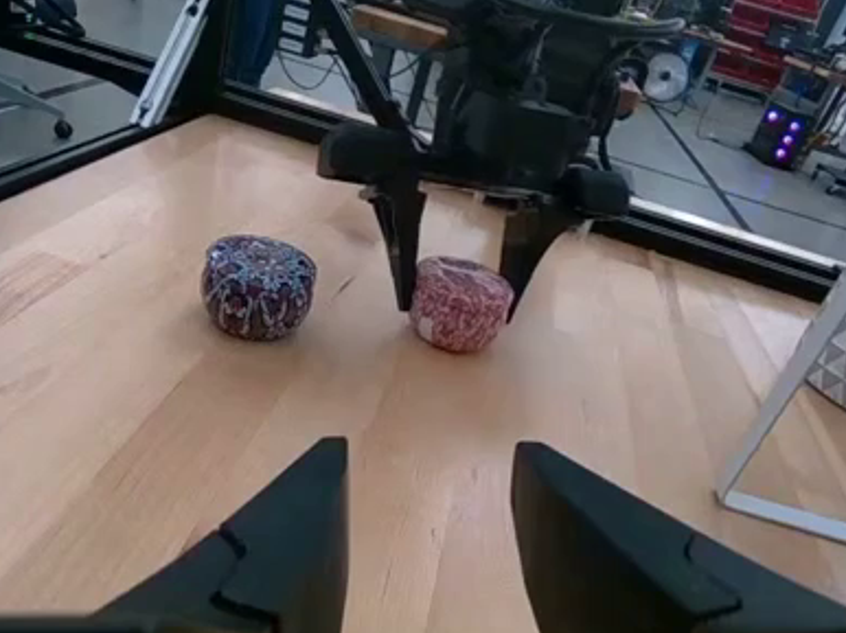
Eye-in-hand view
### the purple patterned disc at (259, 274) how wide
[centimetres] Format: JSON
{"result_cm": 5.9}

